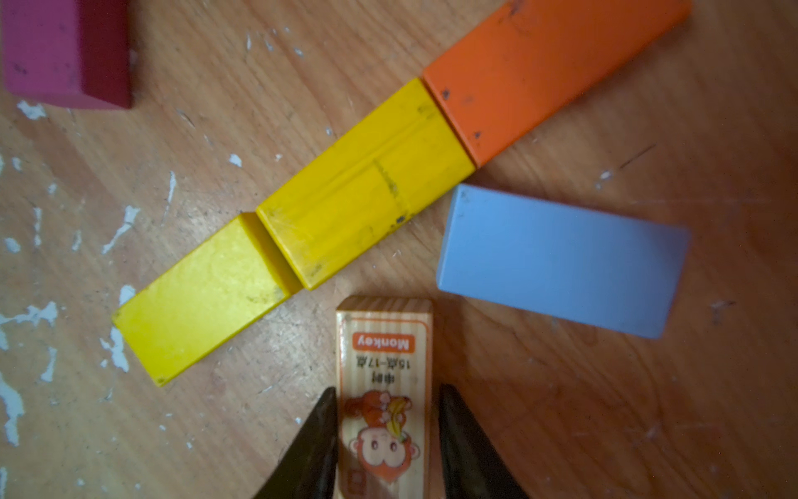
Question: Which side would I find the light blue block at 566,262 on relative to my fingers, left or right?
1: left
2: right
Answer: 2

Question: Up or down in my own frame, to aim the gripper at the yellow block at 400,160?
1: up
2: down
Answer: 1

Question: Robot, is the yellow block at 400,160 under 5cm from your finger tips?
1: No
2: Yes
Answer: 1

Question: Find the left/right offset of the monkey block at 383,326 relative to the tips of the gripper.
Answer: left 0.3cm

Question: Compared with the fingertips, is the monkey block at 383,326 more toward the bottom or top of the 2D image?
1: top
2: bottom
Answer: 1

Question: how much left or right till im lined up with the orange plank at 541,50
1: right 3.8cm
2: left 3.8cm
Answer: 1

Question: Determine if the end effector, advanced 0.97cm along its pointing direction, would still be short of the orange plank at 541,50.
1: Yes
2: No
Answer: 1

